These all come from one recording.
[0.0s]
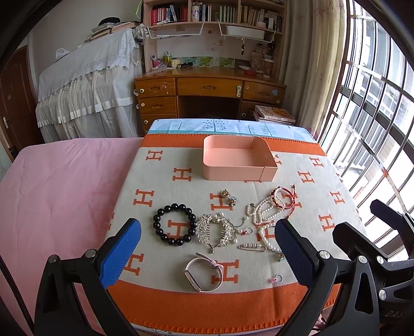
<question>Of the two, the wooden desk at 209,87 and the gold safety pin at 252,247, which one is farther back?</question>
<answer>The wooden desk</answer>
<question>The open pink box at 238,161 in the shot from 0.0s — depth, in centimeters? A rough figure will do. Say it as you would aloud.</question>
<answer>Forty-two centimetres</answer>
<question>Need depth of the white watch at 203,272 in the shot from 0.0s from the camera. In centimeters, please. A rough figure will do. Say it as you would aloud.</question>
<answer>Twenty-four centimetres</answer>
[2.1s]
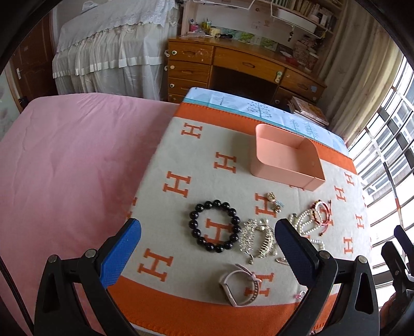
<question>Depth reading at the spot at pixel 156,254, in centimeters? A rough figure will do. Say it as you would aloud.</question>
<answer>Twenty-two centimetres</answer>
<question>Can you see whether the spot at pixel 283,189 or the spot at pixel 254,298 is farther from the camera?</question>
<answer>The spot at pixel 283,189</answer>
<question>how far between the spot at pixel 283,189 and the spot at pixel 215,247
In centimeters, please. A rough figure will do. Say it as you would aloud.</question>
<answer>Nineteen centimetres</answer>
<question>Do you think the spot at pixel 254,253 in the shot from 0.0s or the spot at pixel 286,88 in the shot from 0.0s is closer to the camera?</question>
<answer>The spot at pixel 254,253 in the shot from 0.0s</answer>
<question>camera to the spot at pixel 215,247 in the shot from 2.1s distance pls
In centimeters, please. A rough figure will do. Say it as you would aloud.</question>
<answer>Twenty-three centimetres</answer>
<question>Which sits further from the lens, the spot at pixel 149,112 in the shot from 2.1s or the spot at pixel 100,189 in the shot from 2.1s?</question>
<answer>The spot at pixel 149,112 in the shot from 2.1s</answer>
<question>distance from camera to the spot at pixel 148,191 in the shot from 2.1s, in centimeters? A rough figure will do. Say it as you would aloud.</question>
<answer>Twenty-eight centimetres</answer>
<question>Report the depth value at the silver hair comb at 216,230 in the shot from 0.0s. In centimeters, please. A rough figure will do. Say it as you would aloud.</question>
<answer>Twenty-nine centimetres</answer>
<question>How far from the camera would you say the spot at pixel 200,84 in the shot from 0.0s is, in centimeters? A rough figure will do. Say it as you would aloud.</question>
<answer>One hundred four centimetres</answer>
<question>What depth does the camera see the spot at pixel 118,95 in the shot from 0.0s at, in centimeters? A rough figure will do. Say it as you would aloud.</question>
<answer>One hundred one centimetres</answer>
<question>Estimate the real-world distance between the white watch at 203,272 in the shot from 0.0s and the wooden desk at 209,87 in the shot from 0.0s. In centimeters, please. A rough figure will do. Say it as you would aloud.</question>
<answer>One hundred fifteen centimetres</answer>
